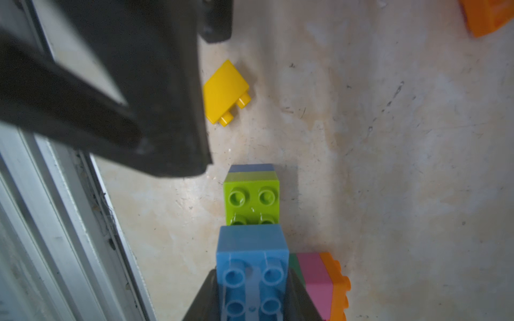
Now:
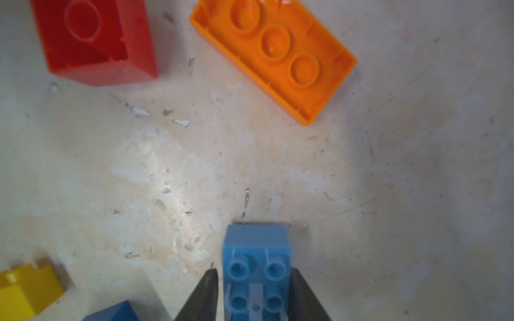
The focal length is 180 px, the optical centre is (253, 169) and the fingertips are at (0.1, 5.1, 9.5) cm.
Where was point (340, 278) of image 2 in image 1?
[432, 181]
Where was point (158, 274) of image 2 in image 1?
[300, 135]
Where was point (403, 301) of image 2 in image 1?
[465, 213]
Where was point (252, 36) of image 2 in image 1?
out of view
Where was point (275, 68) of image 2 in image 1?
out of view
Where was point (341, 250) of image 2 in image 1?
[444, 157]
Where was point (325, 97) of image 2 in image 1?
out of view
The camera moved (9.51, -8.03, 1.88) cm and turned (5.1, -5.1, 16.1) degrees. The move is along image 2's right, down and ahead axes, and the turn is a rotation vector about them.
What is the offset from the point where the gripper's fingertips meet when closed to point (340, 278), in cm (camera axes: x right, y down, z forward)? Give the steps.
Match in image 1: (432, 181)
Lens distortion: small
Corrected for the turn = (432, 181) rotated by (-5.1, 5.1, -16.1) degrees = (464, 141)
Disparity in y = 141 - 278 = -137 px
Pixels from centre = 141 - 169 = -28 px
Depth = (focal length * move down - pixels from centre * move ahead) / disparity = (180 * (-8.03) - (-28) * 1.88) / (-137) = (-1445.4 - (-52.64)) / (-137) = -1392.76 / (-137) = 10.2 cm
Right of the camera ≈ 4.9 cm
Down from the camera ≈ 5.7 cm
From the fingertips = (right, down, depth) - fingertips = (4.9, 5.7, 10.2) - (0.1, 5.1, 9.5) = (4.8, 0.6, 0.7) cm
Is that point where the fingertips would close? maybe
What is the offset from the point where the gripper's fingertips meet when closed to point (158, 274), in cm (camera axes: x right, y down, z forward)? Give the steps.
Match in image 1: (300, 135)
Lens distortion: small
Corrected for the turn = (300, 135) rotated by (-5.1, 5.1, -16.1) degrees = (307, 137)
Disparity in x = 307 - 158 = 149 px
Pixels from centre = 307 - 253 = 54 px
Depth = (focal length * move right - pixels from centre * move ahead) / disparity = (180 * 9.51 - 54 * 1.88) / 149 = (1711.8 - 101.52) / 149 = 1610.28 / 149 = 10.8 cm
Right of the camera ≈ -5.7 cm
Down from the camera ≈ 5.9 cm
From the fingertips = (right, down, depth) - fingertips = (-5.7, 5.9, 10.8) - (0.1, 5.1, 9.5) = (-5.8, 0.8, 1.3) cm
Is that point where the fingertips would close? no
